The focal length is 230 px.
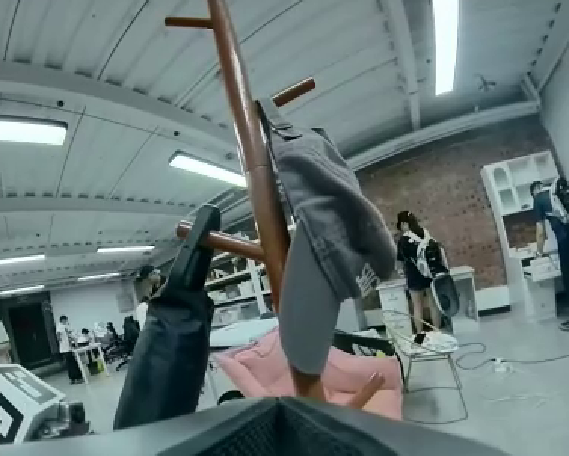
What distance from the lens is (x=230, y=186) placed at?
3.763 m

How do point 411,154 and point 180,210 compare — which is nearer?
point 411,154

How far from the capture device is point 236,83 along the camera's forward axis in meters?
0.265

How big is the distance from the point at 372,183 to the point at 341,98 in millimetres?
1345

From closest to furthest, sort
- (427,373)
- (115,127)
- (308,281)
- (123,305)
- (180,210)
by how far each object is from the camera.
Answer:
1. (308,281)
2. (427,373)
3. (115,127)
4. (180,210)
5. (123,305)

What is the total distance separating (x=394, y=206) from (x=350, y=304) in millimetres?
1537

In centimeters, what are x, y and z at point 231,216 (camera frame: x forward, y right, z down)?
(428.4, -98.6, -22.9)

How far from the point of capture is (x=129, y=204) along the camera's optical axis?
3.143 metres

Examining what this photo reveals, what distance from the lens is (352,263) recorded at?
18.4 cm

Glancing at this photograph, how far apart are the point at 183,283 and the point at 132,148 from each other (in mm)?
2702

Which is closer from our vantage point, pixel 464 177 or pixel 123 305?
pixel 464 177

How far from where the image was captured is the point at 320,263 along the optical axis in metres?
0.177

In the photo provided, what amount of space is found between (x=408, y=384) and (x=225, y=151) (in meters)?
3.151

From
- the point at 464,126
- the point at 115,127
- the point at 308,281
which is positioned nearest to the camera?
the point at 308,281

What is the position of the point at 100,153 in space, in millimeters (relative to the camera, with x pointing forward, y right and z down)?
(2042, -1890, -880)

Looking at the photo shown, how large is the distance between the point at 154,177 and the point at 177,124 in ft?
3.907

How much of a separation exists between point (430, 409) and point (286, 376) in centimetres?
106.1

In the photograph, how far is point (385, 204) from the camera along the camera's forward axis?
10.503ft

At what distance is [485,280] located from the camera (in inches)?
93.32

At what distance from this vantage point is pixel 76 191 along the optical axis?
2369 mm

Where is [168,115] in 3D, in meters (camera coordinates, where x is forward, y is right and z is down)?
(1.869, -0.993, -1.025)

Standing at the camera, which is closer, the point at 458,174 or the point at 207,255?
the point at 207,255

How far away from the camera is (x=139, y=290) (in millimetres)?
4678
